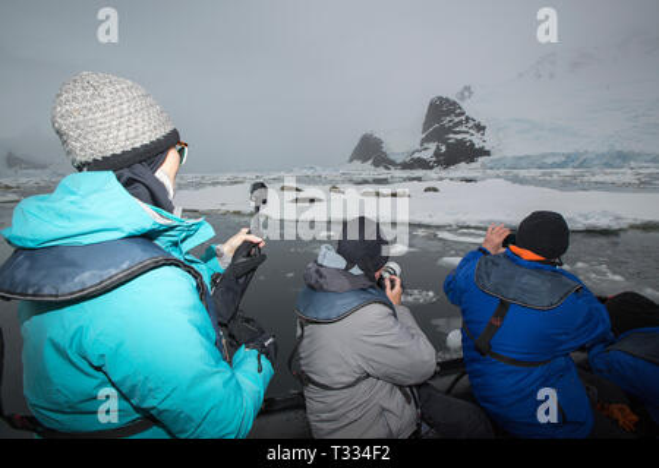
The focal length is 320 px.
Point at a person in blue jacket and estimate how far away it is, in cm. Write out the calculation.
Location: (526, 329)
Edges: (508, 230), (544, 435)
Size in the image = sqrt((544 - 508)^2 + (435 - 230)^2) = 208 px
Actual size ≈ 79.7 cm
Distance from the camera = focal length * actual size / size in the image = 320 * 79.7 / 208 = 122.6 cm
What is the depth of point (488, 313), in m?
1.270
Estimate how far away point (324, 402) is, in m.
1.175
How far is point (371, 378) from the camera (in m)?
1.175
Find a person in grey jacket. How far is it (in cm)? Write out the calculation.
Location: (368, 350)
Edges: (321, 247), (406, 435)
Size in the image = sqrt((406 - 321)^2 + (435 - 247)^2) = 206 px
Actual size ≈ 73.4 cm
Distance from the camera = focal length * actual size / size in the image = 320 * 73.4 / 206 = 114.0 cm
